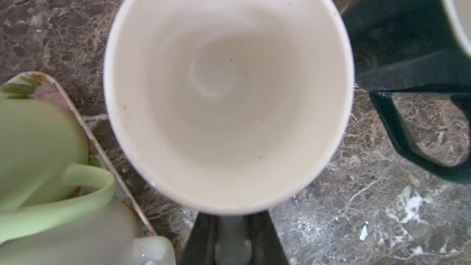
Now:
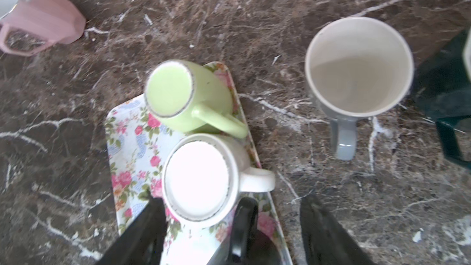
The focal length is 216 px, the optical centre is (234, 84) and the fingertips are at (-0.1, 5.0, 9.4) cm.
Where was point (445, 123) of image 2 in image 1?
[383, 93]
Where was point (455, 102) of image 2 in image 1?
[417, 75]
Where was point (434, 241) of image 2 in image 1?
[380, 230]
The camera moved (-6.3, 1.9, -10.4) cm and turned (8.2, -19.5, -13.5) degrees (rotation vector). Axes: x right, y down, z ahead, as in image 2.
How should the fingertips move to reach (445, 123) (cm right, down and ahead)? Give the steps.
Match in image 1: (383, 93)
Lens distortion: small
Corrected for the turn = (383, 93) rotated by (-8.2, 19.5, 13.5) degrees = (526, 196)
Parallax in x = 526 - 445 = 81 px
Pixels from centre = 526 - 234 = 292 px
Depth = (focal length * move right - pixels from centre * move ahead) / parallax = (216 * (-6.3) - 292 * (-10.4)) / 81 = (-1360.8 - (-3036.8)) / 81 = 1676 / 81 = 20.7 cm
Right of the camera ~ 20.4 cm
Down from the camera ~ 3.5 cm
From the fingertips = (right, down, depth) - fingertips = (20.4, 3.5, 20.7) - (-0.1, 5.0, 9.4) = (20.5, -1.5, 11.3) cm
If I closed now, would that point be between the fingertips? no
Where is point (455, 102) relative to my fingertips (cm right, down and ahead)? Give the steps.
Match in image 1: (417, 75)
Lens distortion: small
Corrected for the turn = (417, 75) rotated by (-8.2, 19.5, 13.5) degrees = (603, 188)
Parallax in x = 603 - 455 = 148 px
Pixels from centre = 603 - 234 = 369 px
Depth = (focal length * move right - pixels from centre * move ahead) / parallax = (216 * (-6.3) - 369 * (-10.4)) / 148 = (-1360.8 - (-3837.6)) / 148 = 2476.8 / 148 = 16.7 cm
Right of the camera = (x - centre x) * depth / focal length = (455 - 234) * 16.7 / 216 = 17.1 cm
Down from the camera = (y - centre y) * depth / focal length = (102 - 84) * 16.7 / 216 = 1.4 cm
From the fingertips = (right, down, depth) - fingertips = (17.1, 1.4, 16.7) - (-0.1, 5.0, 9.4) = (17.2, -3.6, 7.3) cm
If I closed now, would that point be between the fingertips? no
